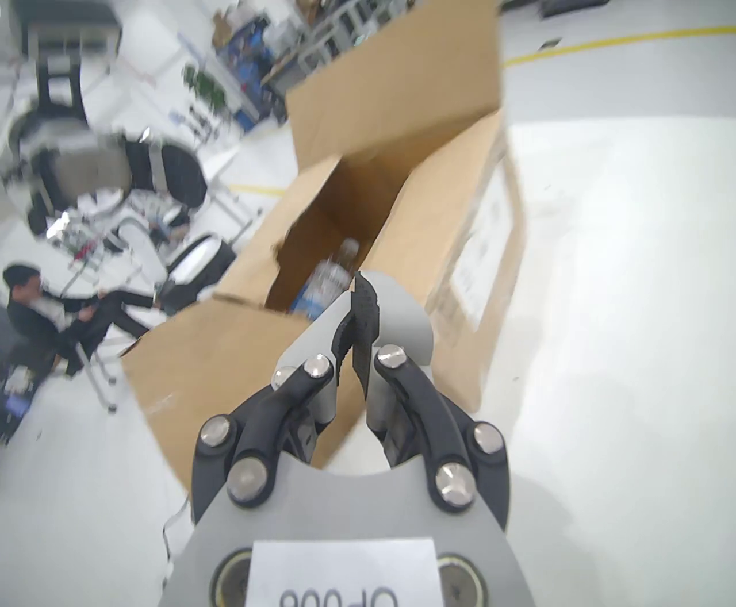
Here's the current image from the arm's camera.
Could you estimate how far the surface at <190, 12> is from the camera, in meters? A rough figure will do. 4.2 meters
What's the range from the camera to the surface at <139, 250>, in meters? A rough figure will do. 1.9 meters
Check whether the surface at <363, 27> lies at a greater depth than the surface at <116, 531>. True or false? true
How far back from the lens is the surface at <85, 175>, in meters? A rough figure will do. 0.2 meters
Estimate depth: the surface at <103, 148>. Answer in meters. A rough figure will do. 0.2 meters
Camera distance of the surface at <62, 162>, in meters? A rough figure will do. 0.2 meters
